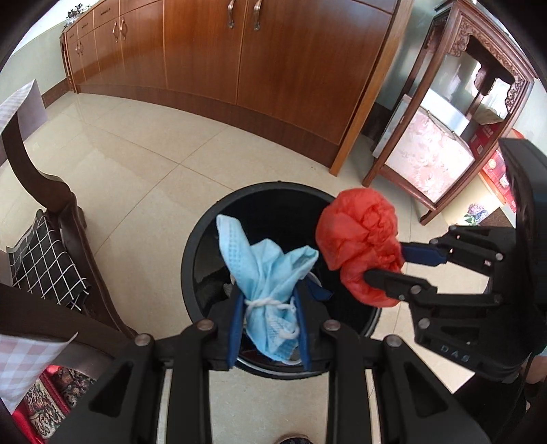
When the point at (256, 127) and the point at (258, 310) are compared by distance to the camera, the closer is the point at (258, 310).
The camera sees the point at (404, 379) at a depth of 4.2 cm.
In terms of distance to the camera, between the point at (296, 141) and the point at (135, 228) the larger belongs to the point at (296, 141).
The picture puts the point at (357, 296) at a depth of 15.3 cm.
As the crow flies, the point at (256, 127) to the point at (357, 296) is 69.8 cm.
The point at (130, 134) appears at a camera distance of 66.9 cm.
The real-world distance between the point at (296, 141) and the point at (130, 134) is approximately 68.2 cm.
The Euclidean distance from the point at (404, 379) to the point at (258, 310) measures 7.1 cm.
